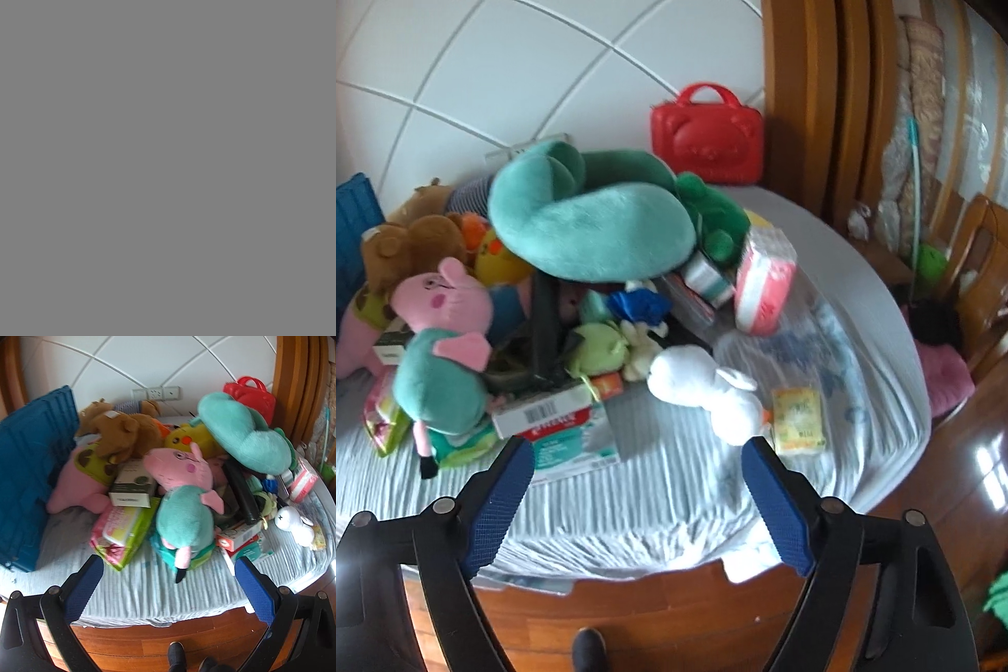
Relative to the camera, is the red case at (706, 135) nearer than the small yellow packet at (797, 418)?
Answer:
no
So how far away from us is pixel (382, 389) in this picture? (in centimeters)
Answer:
30.1
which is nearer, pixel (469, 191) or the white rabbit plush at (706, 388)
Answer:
white rabbit plush at (706, 388)
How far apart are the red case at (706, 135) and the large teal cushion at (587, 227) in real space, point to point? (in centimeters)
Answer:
59.7
